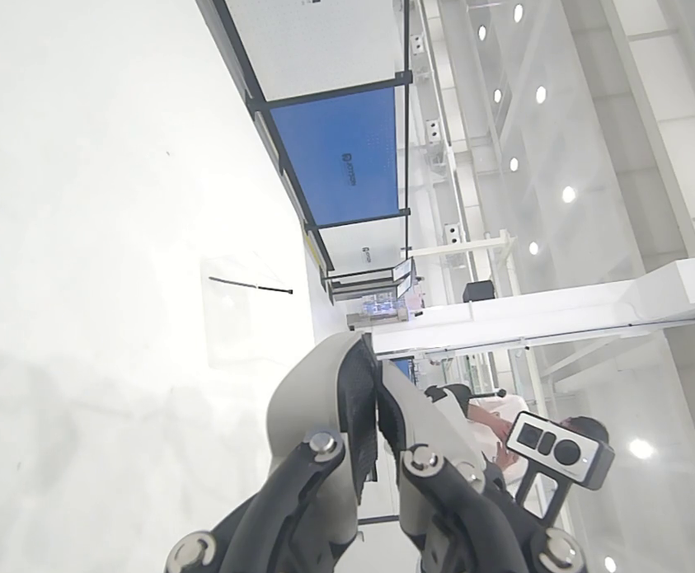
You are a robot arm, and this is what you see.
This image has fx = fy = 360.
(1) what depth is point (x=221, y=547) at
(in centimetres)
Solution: 7 cm
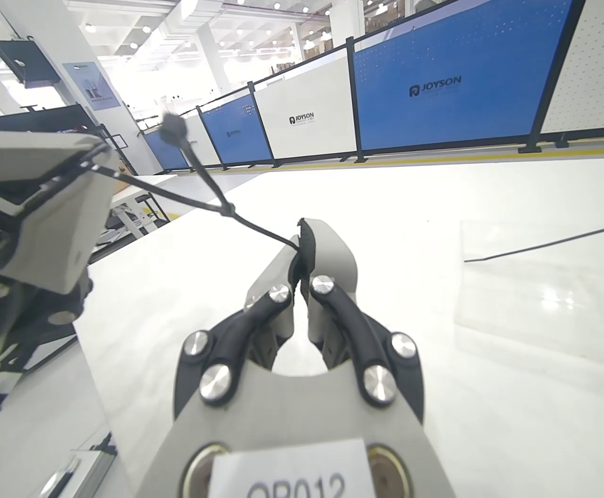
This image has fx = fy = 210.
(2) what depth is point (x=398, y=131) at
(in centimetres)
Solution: 173 cm
